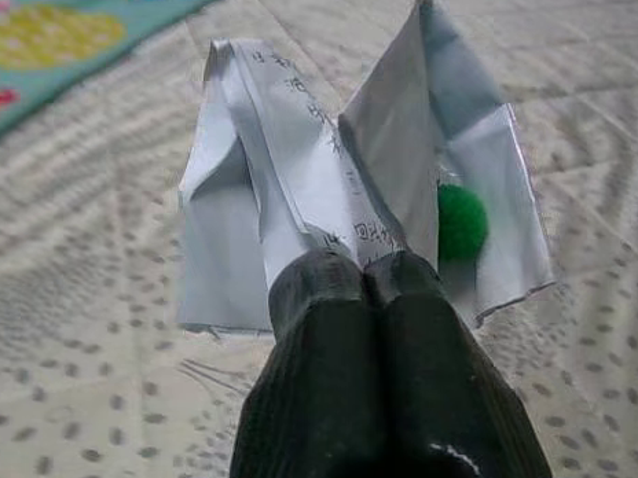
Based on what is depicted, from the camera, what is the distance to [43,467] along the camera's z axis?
23.2cm

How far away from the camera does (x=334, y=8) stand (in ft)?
2.118

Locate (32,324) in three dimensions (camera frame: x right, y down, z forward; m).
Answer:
(-0.150, 0.045, 0.291)

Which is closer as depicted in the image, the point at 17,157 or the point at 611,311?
the point at 611,311

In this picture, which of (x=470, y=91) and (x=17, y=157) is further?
(x=17, y=157)

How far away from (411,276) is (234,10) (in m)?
0.615

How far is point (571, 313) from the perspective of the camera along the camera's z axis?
0.972 ft

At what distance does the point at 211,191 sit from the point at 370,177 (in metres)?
0.036

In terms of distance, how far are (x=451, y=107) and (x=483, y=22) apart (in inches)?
20.54

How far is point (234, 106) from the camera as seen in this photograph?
0.419 ft

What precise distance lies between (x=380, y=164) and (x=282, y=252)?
32mm

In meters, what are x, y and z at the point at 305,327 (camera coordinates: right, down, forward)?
(-0.002, 0.011, 0.070)

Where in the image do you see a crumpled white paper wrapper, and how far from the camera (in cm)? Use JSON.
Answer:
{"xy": [292, 149], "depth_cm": 12.6}

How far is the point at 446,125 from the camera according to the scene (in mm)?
156

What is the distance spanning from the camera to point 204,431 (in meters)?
0.244

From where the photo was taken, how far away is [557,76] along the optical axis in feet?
1.692

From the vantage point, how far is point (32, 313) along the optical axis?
297 mm

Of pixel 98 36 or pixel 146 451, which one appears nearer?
pixel 146 451
